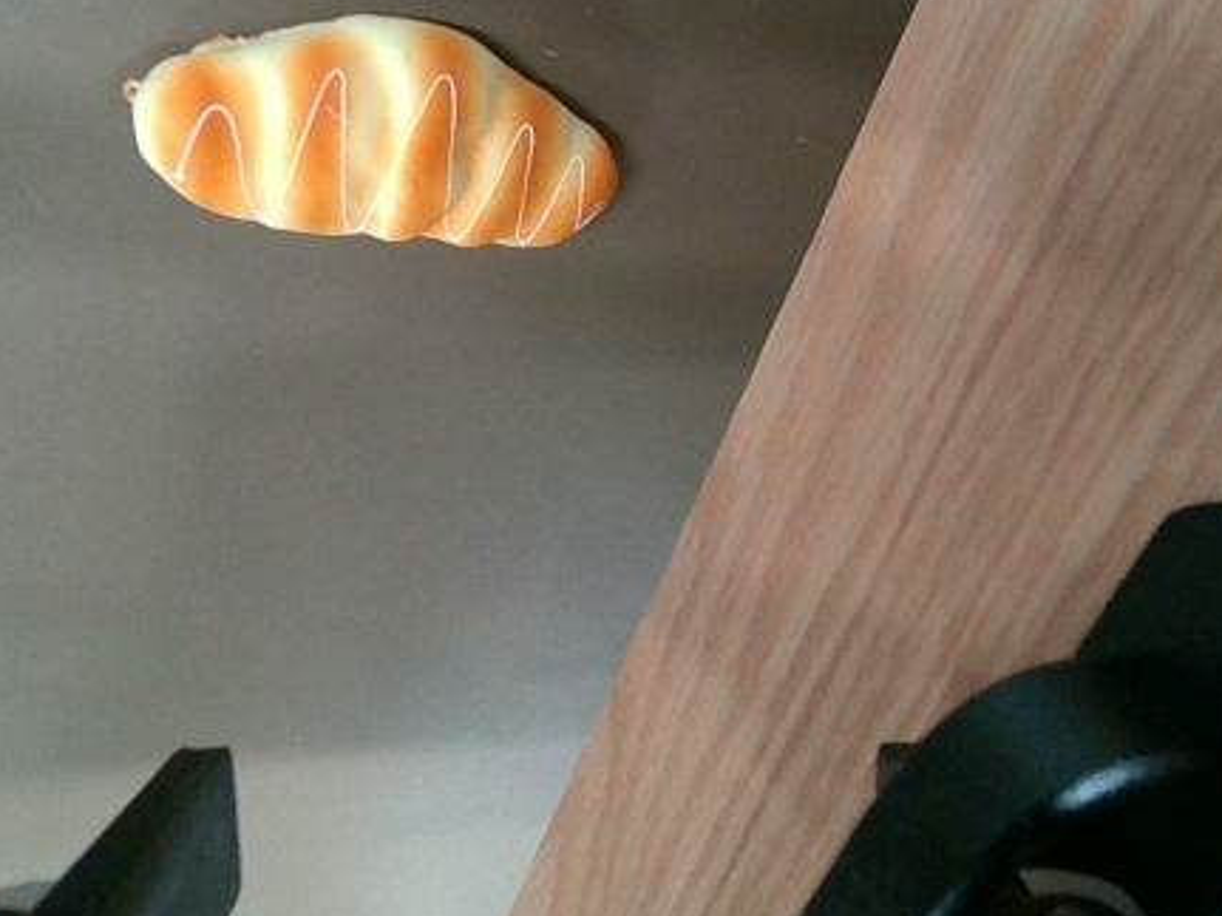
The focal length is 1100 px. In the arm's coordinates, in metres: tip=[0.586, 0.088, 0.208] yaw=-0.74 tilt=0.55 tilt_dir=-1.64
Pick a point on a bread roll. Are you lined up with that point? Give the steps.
Bread roll: at (375, 129)
Spot straight below the gripper: (353, 214)
Error right in the image ≈ 0.010 m
Error up in the image ≈ 0.024 m
Image right, in the arm's axes = (cos(yaw), sin(yaw)) = (cos(-0.74), sin(-0.74)) = (0.738, -0.674)
Image up, in the arm's axes = (-sin(yaw), cos(yaw)) = (0.674, 0.738)
Move = error right × image right + error up × image up = 0.010 × (0.738, -0.674) + 0.024 × (0.674, 0.738) = (0.024, 0.011) m
Target = tip + move = (0.586, 0.088) + (0.024, 0.011) = (0.610, 0.099) m
Length of the move = √(0.024² + 0.011²) = 0.026 m
Lined up (within 0.02 m)? 0.026 ≥ 0.02, so no
